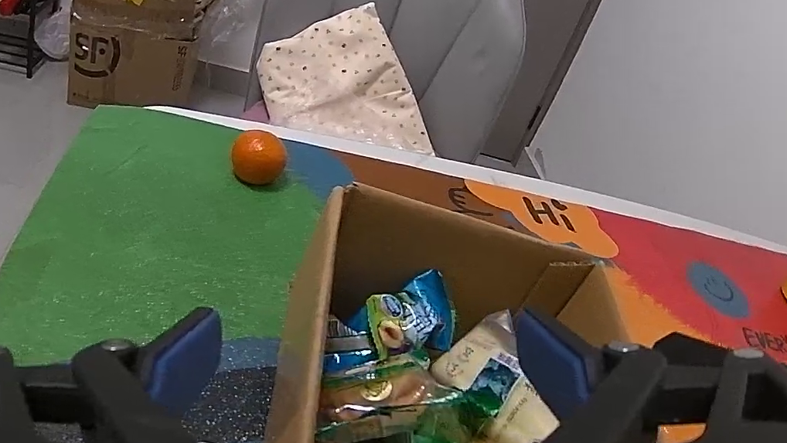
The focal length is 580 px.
Does the orange at (258,156) measure less than 1.7 centimetres from side to side? (Y/N)
N.
For this image, determine the depth of the cardboard box at (374,240). No need to be exact. Spell it out.
Thirty-one centimetres.
Could you tell me how far apart the cardboard box at (374,240) and the orange at (258,156) really are? No need to be exact. Spell it out.
Sixteen centimetres.
